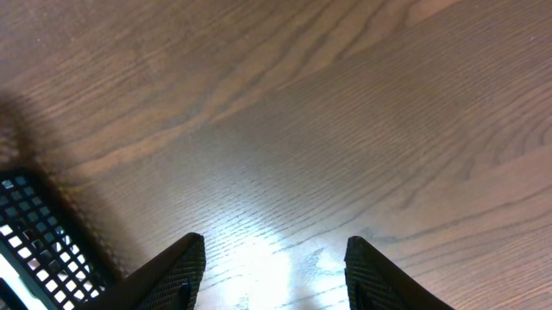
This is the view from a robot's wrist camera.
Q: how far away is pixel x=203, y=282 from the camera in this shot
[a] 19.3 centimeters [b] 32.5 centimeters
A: b
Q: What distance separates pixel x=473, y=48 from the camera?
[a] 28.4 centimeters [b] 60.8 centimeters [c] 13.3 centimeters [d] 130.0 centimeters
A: a
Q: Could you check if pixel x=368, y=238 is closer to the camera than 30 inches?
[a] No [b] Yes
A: b
